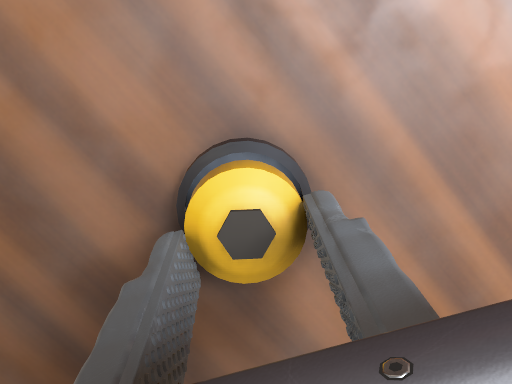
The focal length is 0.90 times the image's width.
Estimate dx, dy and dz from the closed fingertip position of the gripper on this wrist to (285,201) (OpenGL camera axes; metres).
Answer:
(0.013, 0.015, 0.012)

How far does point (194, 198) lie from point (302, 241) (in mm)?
45

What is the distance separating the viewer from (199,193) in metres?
0.17

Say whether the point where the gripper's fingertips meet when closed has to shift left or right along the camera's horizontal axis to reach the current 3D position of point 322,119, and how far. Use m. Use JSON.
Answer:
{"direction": "right", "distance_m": 0.031}

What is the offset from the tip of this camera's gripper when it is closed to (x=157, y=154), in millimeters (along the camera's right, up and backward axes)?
(-41, 35, -18)

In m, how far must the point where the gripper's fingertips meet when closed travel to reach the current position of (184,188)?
0.04

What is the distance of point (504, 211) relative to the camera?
21.7 centimetres

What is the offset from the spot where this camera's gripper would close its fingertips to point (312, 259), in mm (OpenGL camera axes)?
(29, -13, -35)

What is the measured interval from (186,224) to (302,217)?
4.5 centimetres

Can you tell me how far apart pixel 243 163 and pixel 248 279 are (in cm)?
4.6

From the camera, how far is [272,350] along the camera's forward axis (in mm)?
233

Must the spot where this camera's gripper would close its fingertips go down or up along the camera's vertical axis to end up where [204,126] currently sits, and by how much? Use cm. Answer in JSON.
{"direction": "up", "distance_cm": 4.7}

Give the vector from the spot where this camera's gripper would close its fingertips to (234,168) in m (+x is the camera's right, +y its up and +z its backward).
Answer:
(-0.006, 0.028, 0.011)

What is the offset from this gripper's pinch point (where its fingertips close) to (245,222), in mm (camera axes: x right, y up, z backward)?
(-2, 8, 14)

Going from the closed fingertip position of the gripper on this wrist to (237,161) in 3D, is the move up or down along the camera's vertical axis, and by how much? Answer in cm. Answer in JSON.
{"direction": "up", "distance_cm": 3.1}

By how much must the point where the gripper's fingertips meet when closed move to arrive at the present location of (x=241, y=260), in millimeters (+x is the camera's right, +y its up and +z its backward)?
(-3, -7, 8)

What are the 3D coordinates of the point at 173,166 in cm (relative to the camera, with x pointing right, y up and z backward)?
(-3.6, 1.1, -20.4)

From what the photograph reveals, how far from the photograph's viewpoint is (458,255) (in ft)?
0.73

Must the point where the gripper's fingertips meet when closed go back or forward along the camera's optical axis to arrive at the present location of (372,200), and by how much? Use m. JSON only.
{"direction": "forward", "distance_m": 0.028}

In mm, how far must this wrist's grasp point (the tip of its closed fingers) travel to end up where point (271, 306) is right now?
56
